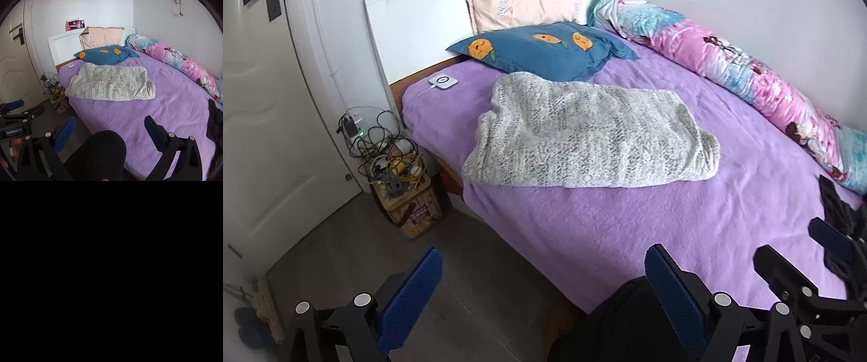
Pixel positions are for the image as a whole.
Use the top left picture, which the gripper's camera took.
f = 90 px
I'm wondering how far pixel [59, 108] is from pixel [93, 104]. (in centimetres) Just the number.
71.7

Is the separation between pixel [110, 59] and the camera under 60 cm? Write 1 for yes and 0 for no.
0

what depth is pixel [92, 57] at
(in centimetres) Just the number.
80.4

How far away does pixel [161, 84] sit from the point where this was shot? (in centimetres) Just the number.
59.5

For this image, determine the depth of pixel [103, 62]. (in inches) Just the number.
30.0

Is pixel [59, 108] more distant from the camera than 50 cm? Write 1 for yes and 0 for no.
1

